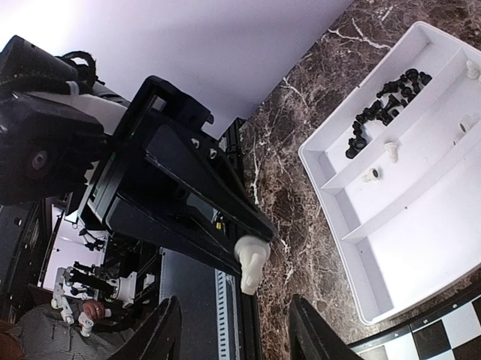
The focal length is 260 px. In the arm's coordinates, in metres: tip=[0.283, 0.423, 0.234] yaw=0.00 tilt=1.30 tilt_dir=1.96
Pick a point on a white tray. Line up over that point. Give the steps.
White tray: at (406, 228)
Going straight down, the gripper lands at: (400, 309)
Error right in the image ≈ 0.017 m
Error up in the image ≈ 0.084 m
Image right, in the arm's axes = (cos(yaw), sin(yaw)) = (cos(0.00), sin(0.00)) = (1.000, 0.000)
Image up, in the arm's axes = (-sin(yaw), cos(yaw)) = (0.000, 1.000)
Move = error right × image right + error up × image up = 0.017 × (1.000, 0.000) + 0.084 × (0.000, 1.000) = (0.017, 0.084) m
Target = tip + move = (0.283, 0.423) + (0.017, 0.084) = (0.300, 0.507) m
Distance to move = √(0.017² + 0.084²) = 0.086 m
Already lined up (within 0.02 m)? 0.086 ≥ 0.02, so no
